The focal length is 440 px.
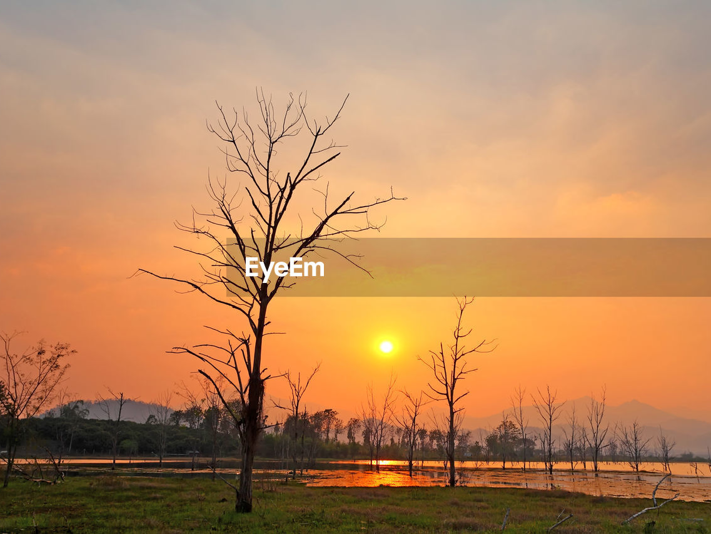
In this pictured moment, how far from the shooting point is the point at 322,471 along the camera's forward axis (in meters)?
56.0

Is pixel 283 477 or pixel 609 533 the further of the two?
pixel 283 477

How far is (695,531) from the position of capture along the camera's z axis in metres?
13.9

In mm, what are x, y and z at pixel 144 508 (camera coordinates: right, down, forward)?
(-7949, 9064, 16416)

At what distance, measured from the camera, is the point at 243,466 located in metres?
13.7

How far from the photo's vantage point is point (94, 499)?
62.7ft

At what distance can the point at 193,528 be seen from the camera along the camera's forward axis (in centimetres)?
1164

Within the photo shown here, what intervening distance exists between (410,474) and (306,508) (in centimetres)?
3247

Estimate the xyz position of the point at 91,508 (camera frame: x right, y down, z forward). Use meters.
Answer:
(-9.89, 9.04, 16.33)

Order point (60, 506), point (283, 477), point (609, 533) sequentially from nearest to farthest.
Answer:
point (609, 533), point (60, 506), point (283, 477)

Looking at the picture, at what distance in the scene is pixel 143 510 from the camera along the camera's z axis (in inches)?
616

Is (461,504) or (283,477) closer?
(461,504)

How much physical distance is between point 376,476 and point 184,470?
20.9 m

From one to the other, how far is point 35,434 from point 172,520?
90.2ft

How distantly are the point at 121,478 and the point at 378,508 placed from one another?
2027 cm

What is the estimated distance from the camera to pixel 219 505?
16538mm

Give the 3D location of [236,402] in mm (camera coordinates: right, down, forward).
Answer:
(-18637, 21224, 68715)

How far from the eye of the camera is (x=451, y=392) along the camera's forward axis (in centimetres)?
3403

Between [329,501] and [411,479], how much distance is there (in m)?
25.8

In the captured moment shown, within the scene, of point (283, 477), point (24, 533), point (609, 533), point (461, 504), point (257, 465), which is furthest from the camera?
point (257, 465)

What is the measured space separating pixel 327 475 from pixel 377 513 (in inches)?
1372

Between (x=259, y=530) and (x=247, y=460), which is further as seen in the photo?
(x=247, y=460)

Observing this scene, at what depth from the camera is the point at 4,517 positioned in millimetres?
13794
